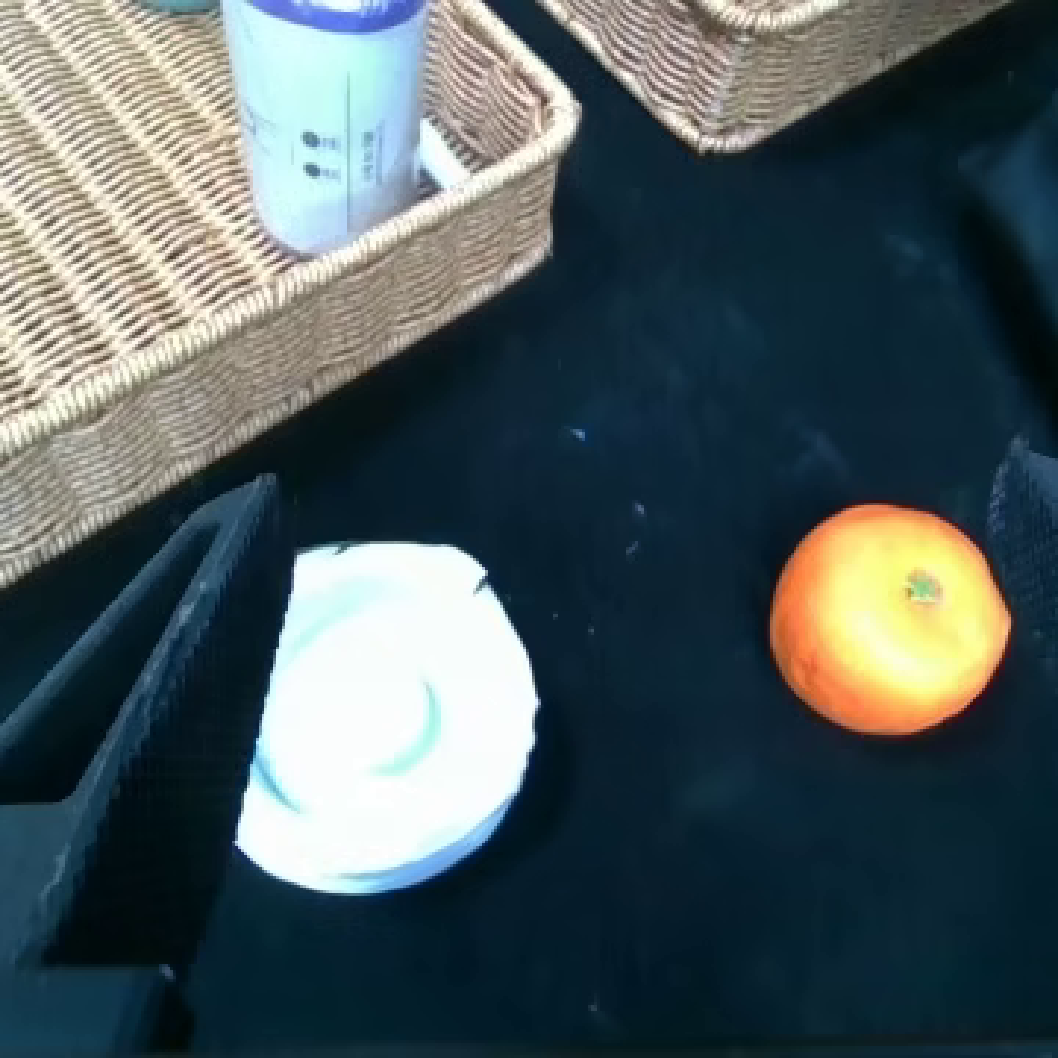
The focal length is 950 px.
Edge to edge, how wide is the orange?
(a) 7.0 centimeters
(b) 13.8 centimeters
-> a
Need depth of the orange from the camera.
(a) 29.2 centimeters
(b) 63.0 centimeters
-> a
